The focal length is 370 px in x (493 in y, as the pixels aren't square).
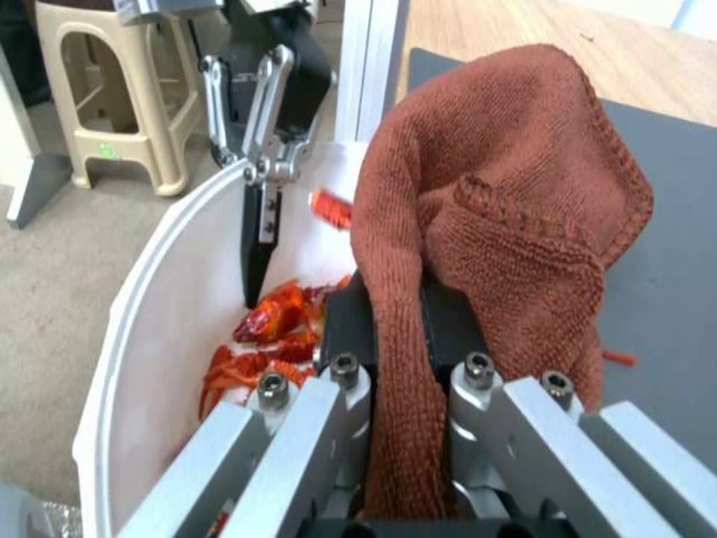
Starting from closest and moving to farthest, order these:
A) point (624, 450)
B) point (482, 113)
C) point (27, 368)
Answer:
point (624, 450)
point (482, 113)
point (27, 368)

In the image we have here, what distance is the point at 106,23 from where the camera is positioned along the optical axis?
98.4 centimetres

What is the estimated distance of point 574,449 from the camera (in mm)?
65

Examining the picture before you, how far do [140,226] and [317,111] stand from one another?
109.7 cm

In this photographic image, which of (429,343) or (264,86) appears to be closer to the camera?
(429,343)

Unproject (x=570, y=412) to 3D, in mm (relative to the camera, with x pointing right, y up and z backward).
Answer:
(48, -24, -82)

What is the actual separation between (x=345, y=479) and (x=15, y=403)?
3.397 ft

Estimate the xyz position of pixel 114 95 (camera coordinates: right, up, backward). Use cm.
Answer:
(-84.0, 45.0, -124.1)

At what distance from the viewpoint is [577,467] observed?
0.203ft

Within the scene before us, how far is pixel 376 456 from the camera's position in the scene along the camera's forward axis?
9.4cm

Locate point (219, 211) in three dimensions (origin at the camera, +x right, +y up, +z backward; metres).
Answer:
(-0.080, 0.025, -0.208)

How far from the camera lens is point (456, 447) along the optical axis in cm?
9.0

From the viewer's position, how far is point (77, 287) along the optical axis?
3.187 ft

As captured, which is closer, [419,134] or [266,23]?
[419,134]

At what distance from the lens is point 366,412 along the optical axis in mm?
91

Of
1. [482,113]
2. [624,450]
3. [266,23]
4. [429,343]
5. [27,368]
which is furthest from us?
[27,368]

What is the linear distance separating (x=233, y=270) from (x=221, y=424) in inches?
6.06

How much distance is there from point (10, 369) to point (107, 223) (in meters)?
0.401

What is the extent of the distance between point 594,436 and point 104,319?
110.2cm

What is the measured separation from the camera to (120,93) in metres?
1.237

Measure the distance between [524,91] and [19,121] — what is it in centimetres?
142.6

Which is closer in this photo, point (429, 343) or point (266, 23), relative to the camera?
point (429, 343)

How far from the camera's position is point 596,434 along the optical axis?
0.244 feet
